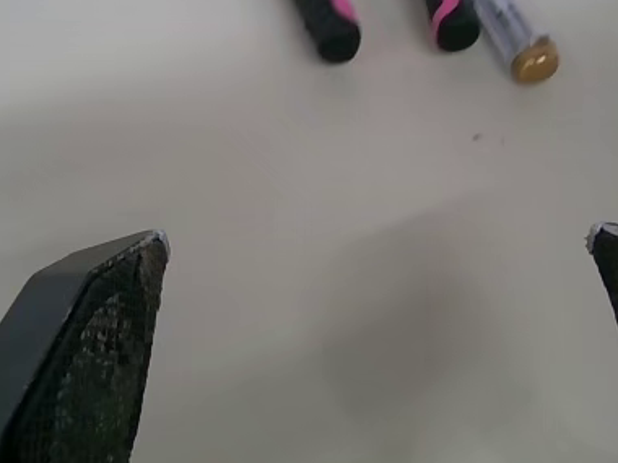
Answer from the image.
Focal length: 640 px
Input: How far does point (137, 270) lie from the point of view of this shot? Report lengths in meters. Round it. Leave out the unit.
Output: 0.09
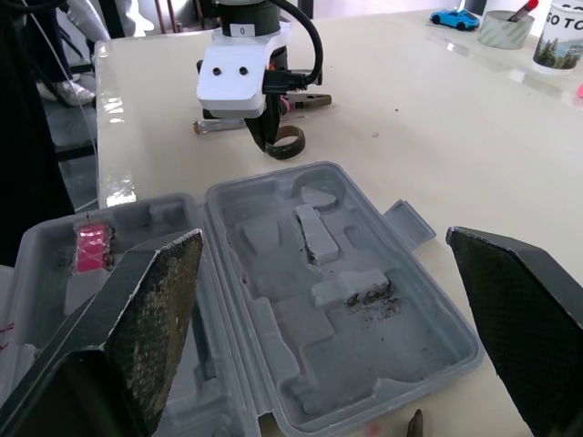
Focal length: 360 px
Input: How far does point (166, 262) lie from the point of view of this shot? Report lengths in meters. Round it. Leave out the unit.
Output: 0.07
